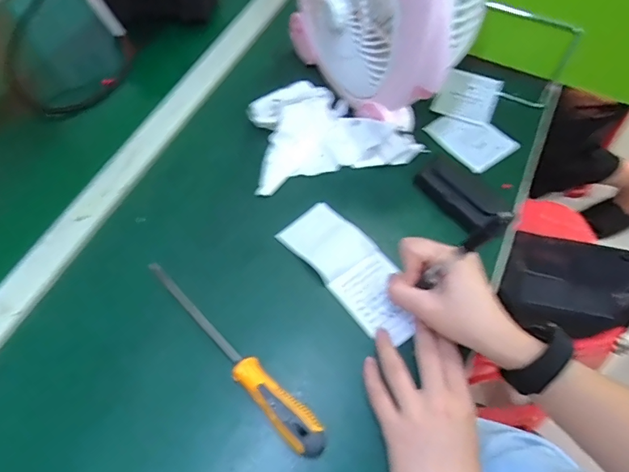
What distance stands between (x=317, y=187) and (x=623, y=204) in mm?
984

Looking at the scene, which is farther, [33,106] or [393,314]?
[33,106]

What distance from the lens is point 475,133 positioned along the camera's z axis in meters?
0.55

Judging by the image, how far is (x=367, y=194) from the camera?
52.2cm

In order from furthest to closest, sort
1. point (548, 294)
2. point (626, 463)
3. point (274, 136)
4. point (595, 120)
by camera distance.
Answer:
point (595, 120) → point (548, 294) → point (274, 136) → point (626, 463)

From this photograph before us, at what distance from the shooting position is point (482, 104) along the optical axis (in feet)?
1.86

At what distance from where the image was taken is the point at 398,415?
366mm

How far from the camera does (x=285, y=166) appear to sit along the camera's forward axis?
0.52 meters

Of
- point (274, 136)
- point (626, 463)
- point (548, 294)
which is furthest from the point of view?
point (548, 294)

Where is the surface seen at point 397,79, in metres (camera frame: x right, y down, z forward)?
(0.083, -0.157, 0.463)

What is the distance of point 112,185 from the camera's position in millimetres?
503

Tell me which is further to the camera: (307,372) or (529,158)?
(529,158)

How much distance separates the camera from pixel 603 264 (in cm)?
68.1

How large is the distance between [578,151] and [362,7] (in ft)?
2.58

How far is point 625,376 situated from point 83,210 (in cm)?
131.0

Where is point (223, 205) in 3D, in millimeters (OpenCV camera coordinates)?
(-100, -33, 486)

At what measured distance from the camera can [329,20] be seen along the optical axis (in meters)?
0.49

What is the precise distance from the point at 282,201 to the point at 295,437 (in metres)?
0.24

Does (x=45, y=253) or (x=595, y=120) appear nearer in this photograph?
(x=45, y=253)

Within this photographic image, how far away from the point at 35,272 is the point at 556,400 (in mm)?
501

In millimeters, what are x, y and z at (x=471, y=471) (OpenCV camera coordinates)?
(113, 171, 336)

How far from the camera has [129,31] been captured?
0.64 meters

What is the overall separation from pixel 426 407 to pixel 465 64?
17.02 inches
